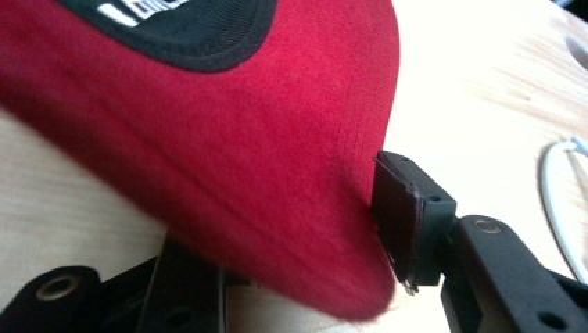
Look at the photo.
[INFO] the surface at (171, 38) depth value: 9.8 cm
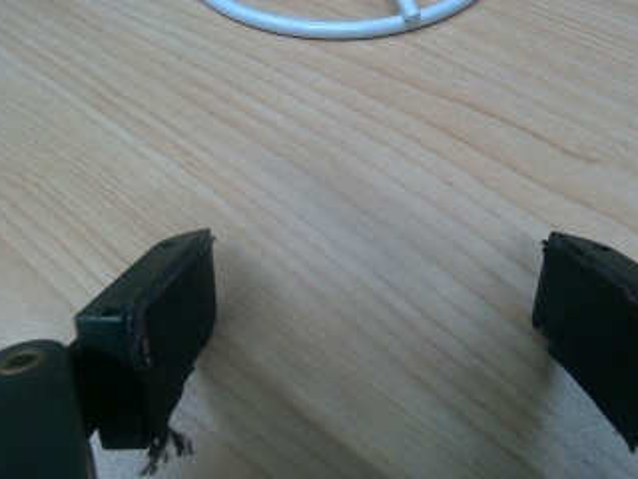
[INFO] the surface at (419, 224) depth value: 12.4 cm
